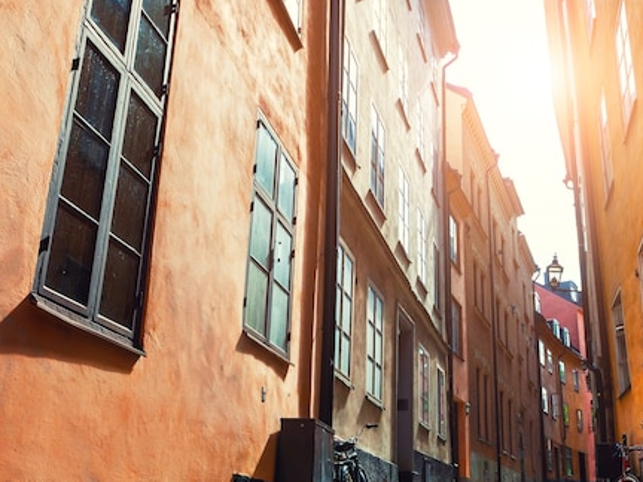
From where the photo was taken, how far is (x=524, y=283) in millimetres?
34351

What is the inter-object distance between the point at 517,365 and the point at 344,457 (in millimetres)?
21950

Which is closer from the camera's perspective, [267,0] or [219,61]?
[219,61]

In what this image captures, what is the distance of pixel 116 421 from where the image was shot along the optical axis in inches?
174

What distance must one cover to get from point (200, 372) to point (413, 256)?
951 centimetres

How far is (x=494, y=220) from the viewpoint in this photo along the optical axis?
27.3m

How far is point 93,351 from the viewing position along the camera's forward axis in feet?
14.0

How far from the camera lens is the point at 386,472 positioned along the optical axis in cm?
1116

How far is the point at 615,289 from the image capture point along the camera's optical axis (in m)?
12.5

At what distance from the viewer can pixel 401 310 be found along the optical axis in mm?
13316

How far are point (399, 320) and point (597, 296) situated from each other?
355cm

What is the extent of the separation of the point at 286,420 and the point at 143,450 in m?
2.63

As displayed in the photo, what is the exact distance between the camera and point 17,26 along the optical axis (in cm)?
378

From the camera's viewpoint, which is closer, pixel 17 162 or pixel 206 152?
pixel 17 162

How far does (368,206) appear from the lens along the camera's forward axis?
37.5ft

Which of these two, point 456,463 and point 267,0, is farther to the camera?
point 456,463

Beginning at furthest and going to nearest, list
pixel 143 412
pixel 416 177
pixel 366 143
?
pixel 416 177
pixel 366 143
pixel 143 412

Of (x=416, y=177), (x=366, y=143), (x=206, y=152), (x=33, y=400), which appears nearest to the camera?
(x=33, y=400)

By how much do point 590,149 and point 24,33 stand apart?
13120 mm

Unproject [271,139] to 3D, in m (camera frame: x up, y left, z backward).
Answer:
(0.98, 0.48, -7.54)

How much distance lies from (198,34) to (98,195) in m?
2.07

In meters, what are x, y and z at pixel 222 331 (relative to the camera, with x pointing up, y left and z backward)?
(-0.70, 0.77, -6.07)

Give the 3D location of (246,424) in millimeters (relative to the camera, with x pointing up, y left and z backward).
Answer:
(-1509, 617, -6414)
